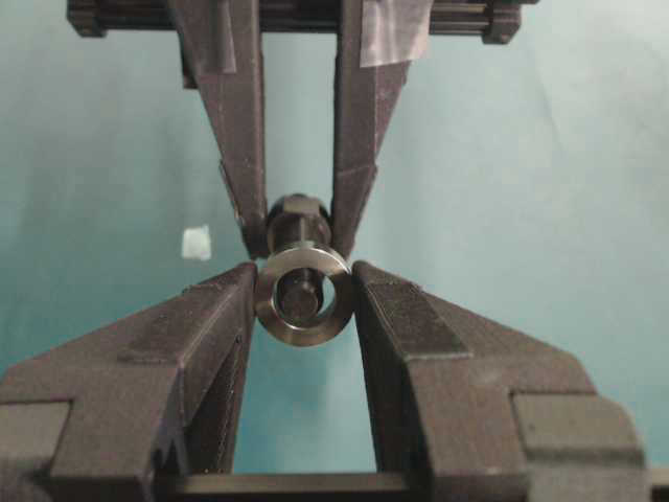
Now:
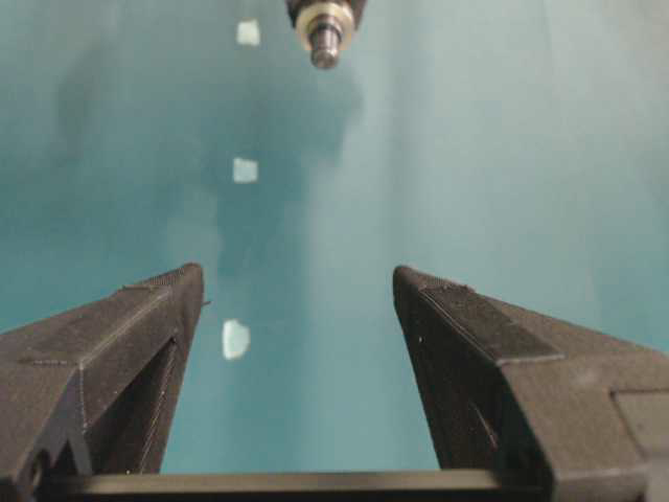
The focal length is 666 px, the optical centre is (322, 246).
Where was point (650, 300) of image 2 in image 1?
out of view
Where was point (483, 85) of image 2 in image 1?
[518, 304]
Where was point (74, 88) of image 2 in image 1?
out of view
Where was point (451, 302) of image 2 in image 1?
on the gripper
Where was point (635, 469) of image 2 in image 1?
on the gripper
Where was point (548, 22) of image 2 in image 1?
[589, 213]
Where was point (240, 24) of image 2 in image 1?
[185, 230]
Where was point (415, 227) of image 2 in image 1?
out of view
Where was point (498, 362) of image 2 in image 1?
on the gripper
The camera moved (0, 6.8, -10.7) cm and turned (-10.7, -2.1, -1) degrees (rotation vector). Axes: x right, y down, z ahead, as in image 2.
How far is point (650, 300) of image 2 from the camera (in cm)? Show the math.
Same point in image 1: out of view, so can't triangulate
Estimated depth ~ 35.0 cm
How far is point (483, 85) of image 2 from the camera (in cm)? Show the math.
Same point in image 1: (518, 304)
Lens distortion: small
Without the rotation = (518, 304) rotated by (10.7, 2.1, 1) degrees = (545, 183)
Disparity in y = 183 - 85 = 98 px
Pixels from centre = 183 - 246 = -63 px
Depth = (focal length * move down - pixels from centre * move ahead) / disparity = (666 * 6.8 - (-63) * (-10.7)) / 98 = (4528.8 - 674.1) / 98 = 3854.7 / 98 = 39.3 cm
